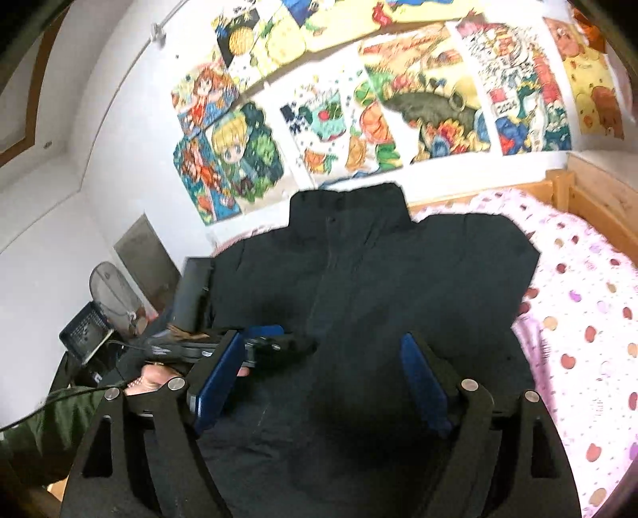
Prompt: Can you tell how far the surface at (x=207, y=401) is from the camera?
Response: It's about 0.069 meters away.

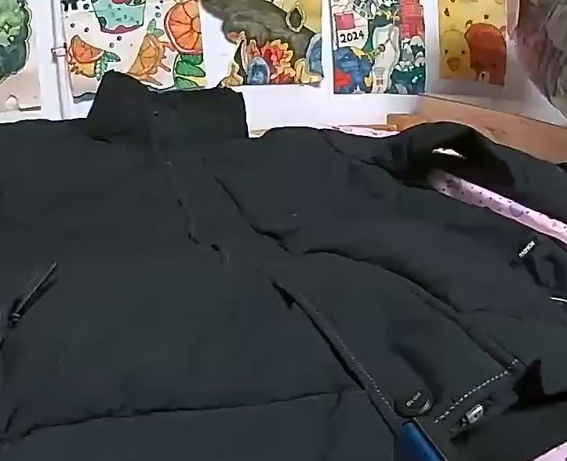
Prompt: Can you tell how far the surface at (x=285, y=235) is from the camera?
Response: It's about 0.432 meters away.

